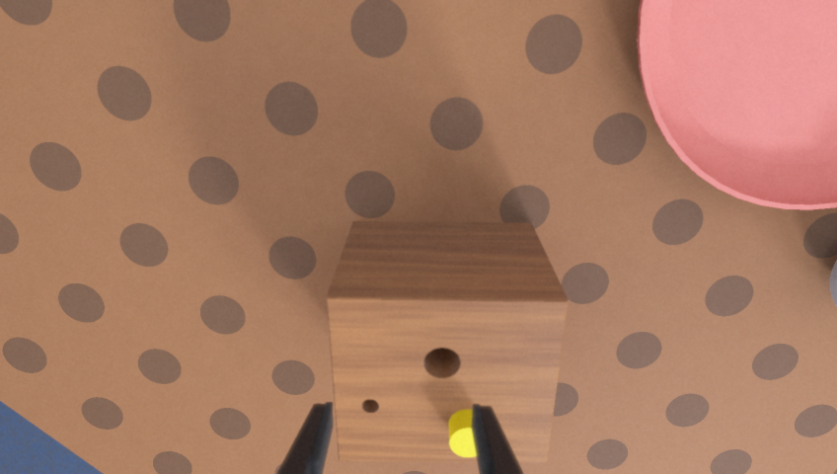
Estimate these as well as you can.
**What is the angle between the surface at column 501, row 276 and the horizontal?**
90°

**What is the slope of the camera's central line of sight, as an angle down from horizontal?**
67°

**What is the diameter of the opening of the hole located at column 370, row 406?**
6 mm

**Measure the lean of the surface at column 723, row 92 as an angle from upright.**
90°

